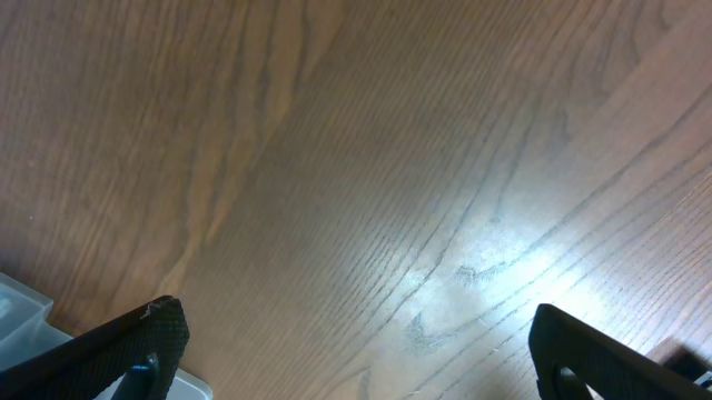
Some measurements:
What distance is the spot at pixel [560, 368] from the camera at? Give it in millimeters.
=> 78 mm
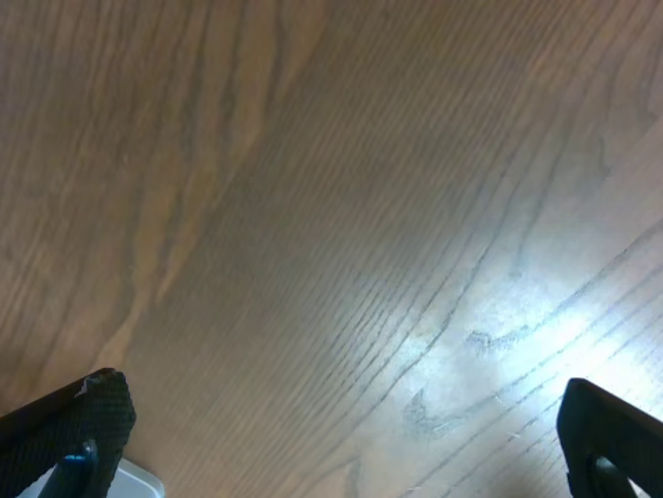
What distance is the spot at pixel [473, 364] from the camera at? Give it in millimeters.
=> 298 mm
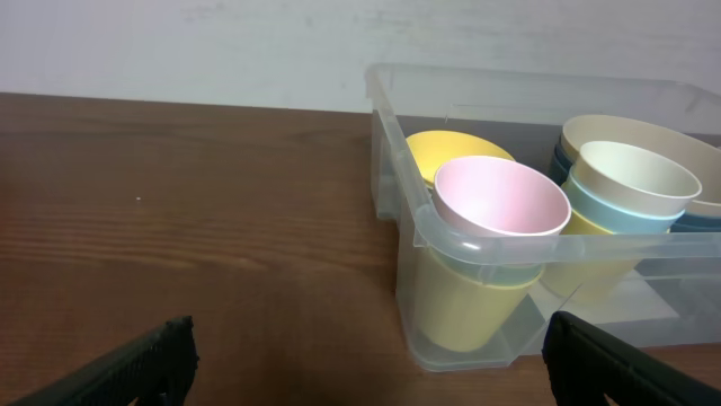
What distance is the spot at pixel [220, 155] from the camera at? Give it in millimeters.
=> 463 mm
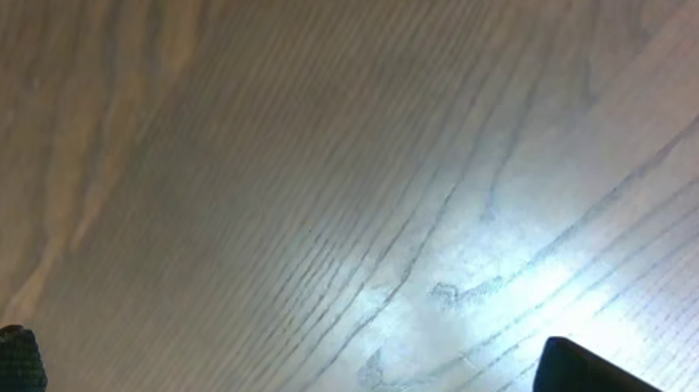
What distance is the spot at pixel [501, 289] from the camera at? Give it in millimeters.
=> 306 mm
